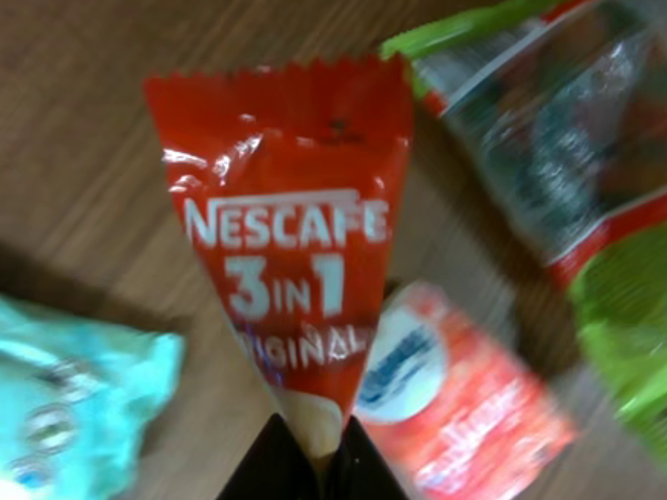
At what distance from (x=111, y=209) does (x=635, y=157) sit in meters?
0.179

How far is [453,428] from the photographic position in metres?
0.153

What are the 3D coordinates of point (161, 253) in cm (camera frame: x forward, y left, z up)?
(17.6, 6.2, -0.1)

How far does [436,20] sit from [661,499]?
20.8 centimetres

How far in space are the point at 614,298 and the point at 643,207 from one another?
3.1 centimetres

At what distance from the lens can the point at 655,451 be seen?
0.152m

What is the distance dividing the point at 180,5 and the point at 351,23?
6.6 cm

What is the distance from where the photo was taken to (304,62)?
0.625 feet

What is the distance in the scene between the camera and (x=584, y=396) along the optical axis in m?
0.195

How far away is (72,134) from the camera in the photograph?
175 mm

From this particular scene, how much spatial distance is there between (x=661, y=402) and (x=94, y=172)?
0.202 m

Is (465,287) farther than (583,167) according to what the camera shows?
Yes

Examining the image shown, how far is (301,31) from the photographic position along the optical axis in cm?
19.1

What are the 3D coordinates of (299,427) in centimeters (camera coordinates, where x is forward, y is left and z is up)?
(7.0, 0.5, -2.5)

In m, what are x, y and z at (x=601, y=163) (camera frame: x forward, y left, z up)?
(0.167, -0.088, 0.029)

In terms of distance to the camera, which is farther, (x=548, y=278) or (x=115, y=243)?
(x=548, y=278)

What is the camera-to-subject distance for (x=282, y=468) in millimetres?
70

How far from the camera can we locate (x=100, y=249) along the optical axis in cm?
17.3

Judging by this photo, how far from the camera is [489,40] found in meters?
0.174

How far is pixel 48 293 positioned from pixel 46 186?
3.8 centimetres

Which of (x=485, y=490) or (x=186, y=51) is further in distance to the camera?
(x=186, y=51)
